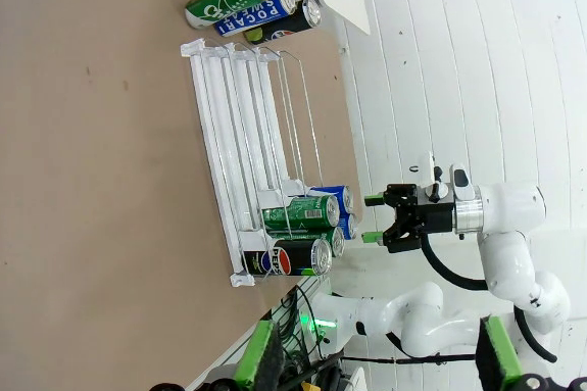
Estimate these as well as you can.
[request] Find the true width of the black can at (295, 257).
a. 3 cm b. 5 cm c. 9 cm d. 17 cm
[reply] b
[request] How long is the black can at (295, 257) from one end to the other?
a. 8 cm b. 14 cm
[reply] b
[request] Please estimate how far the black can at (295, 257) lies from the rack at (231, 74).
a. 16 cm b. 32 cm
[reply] b
